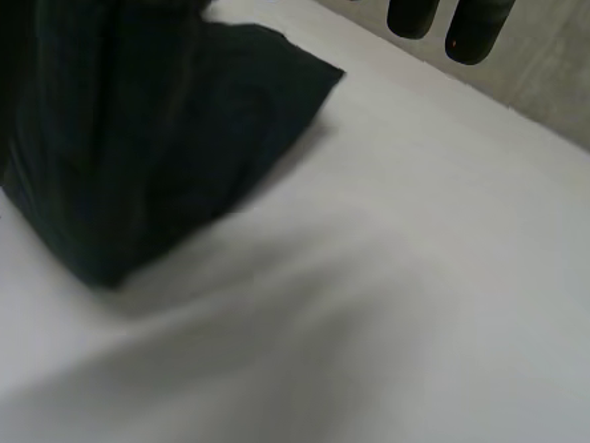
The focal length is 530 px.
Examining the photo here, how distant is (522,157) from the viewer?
518 mm

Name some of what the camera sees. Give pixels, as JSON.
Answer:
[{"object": "garment", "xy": [149, 133]}]

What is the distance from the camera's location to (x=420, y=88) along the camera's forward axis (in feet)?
1.961

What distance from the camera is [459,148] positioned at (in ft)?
1.542

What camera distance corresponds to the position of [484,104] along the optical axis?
645 mm

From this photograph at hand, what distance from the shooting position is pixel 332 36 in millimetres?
674

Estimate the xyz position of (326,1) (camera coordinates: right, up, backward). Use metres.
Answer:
(0.049, 0.342, -0.799)

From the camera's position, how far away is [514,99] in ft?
2.202

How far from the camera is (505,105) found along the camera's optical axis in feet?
2.227

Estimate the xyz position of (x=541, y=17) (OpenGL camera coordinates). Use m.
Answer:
(0.292, 0.242, -0.628)

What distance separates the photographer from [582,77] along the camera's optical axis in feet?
2.032
